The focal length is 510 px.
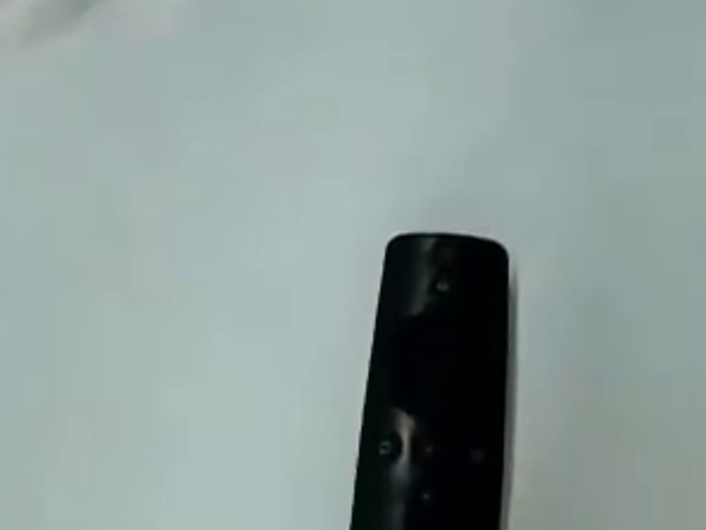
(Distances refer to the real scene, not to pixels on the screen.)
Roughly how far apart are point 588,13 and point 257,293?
0.260 metres

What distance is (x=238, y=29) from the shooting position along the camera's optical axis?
26.6 cm

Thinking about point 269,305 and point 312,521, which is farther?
point 269,305

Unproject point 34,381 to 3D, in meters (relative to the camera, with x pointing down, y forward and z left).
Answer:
(0.032, 0.156, 0.119)

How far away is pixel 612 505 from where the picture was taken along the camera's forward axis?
0.114 metres

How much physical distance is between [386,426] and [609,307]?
0.087 metres

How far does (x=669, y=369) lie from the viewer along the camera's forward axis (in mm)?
135

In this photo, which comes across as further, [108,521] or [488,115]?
[488,115]

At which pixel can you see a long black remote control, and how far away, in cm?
[421,490], 10.4 cm

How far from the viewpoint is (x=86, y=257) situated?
0.600 ft

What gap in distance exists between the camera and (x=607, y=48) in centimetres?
23.7

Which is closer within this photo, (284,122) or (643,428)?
(643,428)

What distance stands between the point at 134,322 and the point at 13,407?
0.059 m

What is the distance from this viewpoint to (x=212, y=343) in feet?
0.505

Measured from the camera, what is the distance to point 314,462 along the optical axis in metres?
0.130

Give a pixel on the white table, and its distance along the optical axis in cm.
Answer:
[79, 409], 14.7 cm

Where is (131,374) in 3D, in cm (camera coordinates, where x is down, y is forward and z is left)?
(3.1, 15.2, 7.3)

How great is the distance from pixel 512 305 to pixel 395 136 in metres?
0.086

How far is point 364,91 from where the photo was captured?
0.217m
